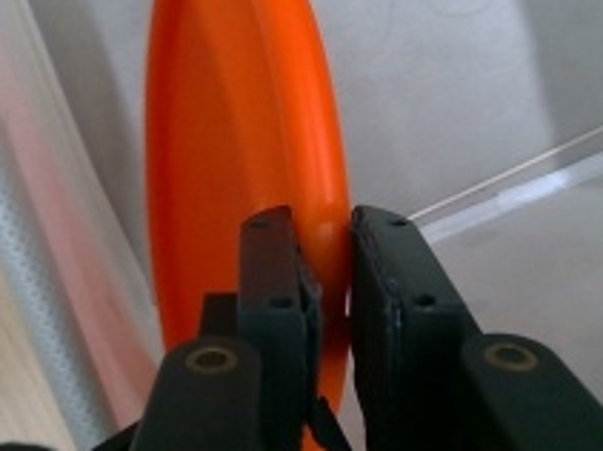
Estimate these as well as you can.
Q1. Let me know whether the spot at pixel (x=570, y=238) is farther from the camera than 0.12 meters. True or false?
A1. true

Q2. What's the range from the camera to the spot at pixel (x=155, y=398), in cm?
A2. 6.5

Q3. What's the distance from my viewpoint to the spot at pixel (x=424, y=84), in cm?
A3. 29.1

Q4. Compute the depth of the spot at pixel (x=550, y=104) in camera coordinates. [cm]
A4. 30.9

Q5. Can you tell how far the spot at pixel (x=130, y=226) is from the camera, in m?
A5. 0.271

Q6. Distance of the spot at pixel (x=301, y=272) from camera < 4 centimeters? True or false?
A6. false

